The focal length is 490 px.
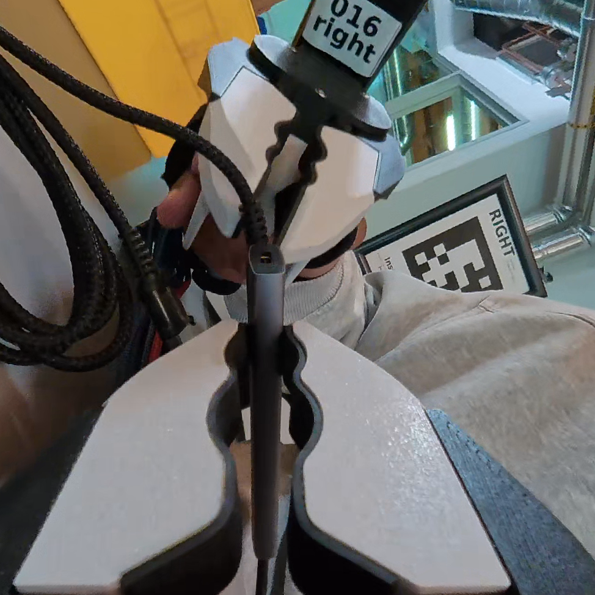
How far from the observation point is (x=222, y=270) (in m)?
0.26

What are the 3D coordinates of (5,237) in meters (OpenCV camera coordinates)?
(-0.087, -0.016, 0.145)

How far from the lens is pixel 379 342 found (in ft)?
1.44

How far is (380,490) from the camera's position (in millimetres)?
74

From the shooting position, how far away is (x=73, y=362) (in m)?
0.13

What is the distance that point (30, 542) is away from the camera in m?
0.06

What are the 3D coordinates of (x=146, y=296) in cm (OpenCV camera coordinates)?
(-4.1, 0.1, 13.4)

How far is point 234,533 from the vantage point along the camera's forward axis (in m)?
0.07

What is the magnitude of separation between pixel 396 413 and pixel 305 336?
0.106ft

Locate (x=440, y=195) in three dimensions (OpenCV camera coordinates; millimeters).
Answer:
(912, -612, 3338)

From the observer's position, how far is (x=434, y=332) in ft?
1.33

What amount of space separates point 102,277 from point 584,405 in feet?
1.09

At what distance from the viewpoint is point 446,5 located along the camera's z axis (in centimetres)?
419.1

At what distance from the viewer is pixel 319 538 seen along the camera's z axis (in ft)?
0.22
